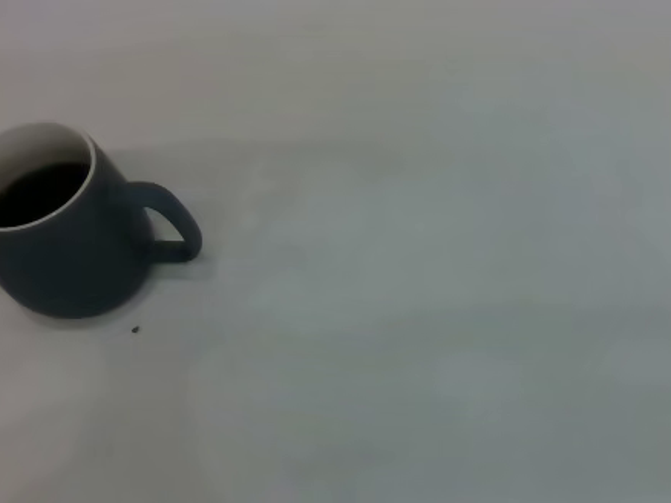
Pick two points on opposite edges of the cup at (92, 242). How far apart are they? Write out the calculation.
Actual size ~ 10.0 cm
Edge pixels: (92, 140), (92, 316)
Size in the image = 316 - 140 = 176 px
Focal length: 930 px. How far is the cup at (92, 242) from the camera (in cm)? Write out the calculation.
Distance = focal length * actual size / size in the image = 930 * 10.0 / 176 = 52.8 cm
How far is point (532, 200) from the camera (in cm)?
57.7
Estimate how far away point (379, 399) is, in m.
0.518
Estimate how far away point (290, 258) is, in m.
0.564
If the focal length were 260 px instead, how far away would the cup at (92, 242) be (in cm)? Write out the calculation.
Distance = focal length * actual size / size in the image = 260 * 10.0 / 176 = 14.8 cm
